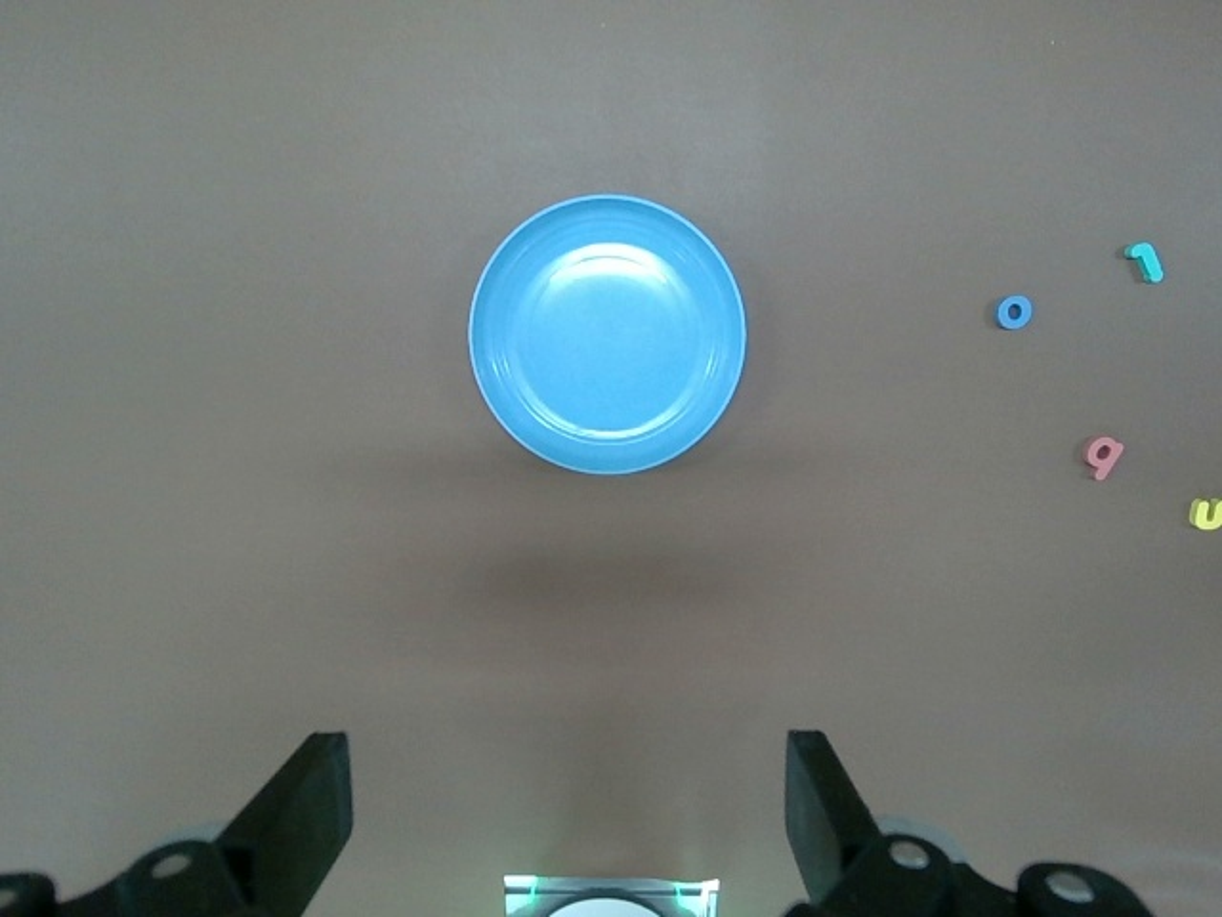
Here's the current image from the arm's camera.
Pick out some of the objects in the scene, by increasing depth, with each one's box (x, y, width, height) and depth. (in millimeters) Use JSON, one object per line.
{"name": "blue plate", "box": [470, 195, 277, 279], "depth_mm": 547}
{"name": "blue letter o", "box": [997, 294, 36, 37], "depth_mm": 547}

